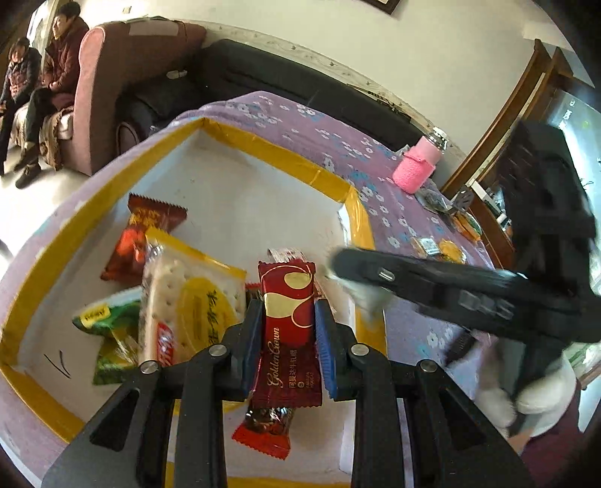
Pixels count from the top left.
[INFO] straight-line distance the yellow biscuit pack @ (188, 300) to the red Golden Crown wafer @ (289, 330): 5.4 centimetres
[INFO] the surface at (189, 264) distance from lens: 12.6 centimetres
[INFO] the red Golden Crown wafer @ (289, 330) range from camera: 10.8 centimetres
[INFO] the yellow biscuit pack @ (188, 300) camera range: 11.0 centimetres
[INFO] depth excess of the surface at (352, 65) over the surface at (302, 196): 94.0 centimetres
